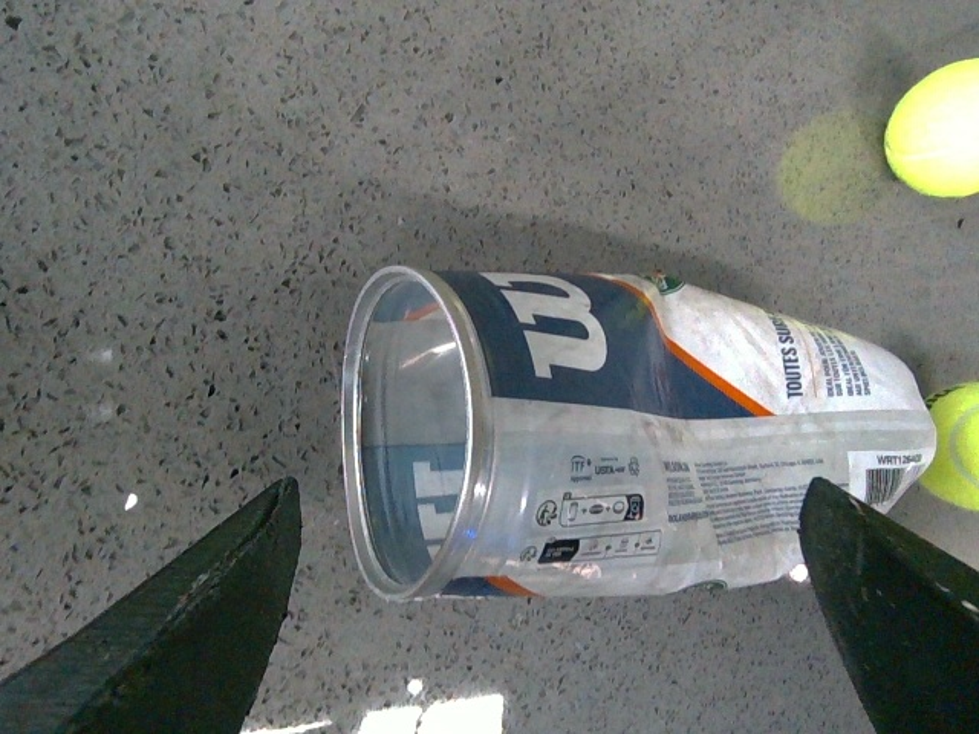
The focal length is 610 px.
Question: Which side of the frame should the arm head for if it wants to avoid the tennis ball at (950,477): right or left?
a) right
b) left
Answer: b) left

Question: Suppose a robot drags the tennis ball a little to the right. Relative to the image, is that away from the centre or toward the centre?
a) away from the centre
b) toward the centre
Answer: a) away from the centre

